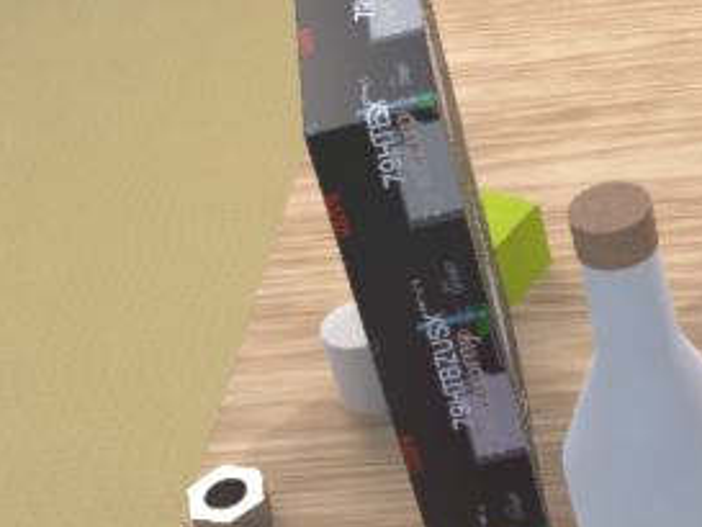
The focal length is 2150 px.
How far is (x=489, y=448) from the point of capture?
38.58 inches

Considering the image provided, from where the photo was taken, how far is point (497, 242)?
1.195 m

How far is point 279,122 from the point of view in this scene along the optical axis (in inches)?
107.62

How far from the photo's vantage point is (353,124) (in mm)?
875

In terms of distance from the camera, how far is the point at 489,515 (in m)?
1.004

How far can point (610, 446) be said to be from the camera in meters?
0.797

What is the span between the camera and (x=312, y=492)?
1.136 m
